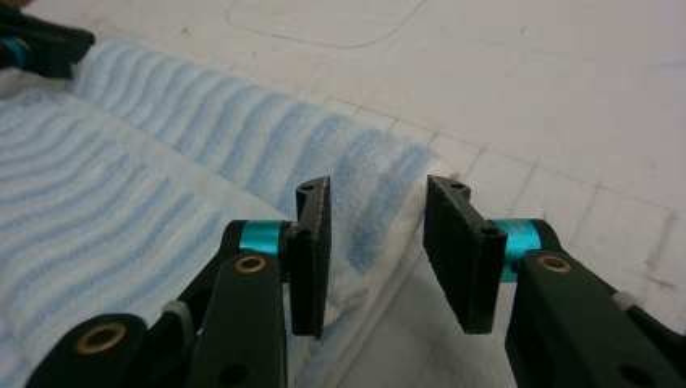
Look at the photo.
- how far away is the spot at pixel [482, 104] from the camera in this shot
(in mm) Answer in JSON.
- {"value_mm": 145}
- Tell me how far into the scene the spot at pixel [565, 196] sits, measured from the camera. (in mm) Answer in JSON.
- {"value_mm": 115}
- How far away does the spot at pixel [594, 196] sit from the point where this was shot? (in mm) Answer in JSON.
- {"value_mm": 112}
